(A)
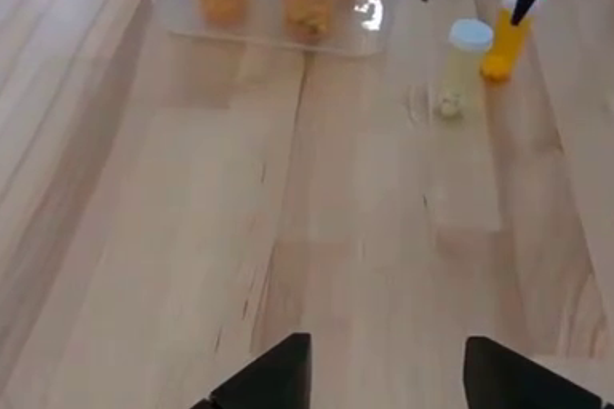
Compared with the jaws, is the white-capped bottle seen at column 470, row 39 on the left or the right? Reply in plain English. That's right.
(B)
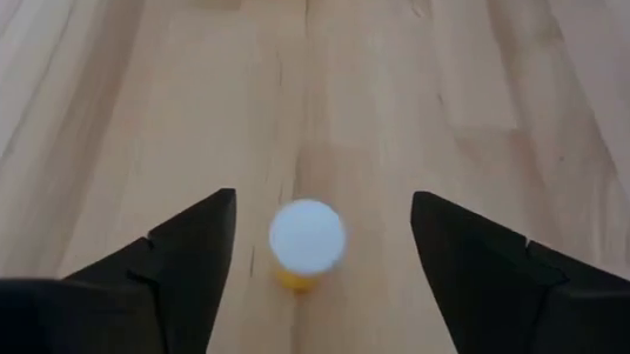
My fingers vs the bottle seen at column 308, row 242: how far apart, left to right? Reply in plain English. Estimate: 0.6 centimeters to the left.
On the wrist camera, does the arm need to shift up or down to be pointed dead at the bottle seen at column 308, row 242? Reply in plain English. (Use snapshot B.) I'd say down.
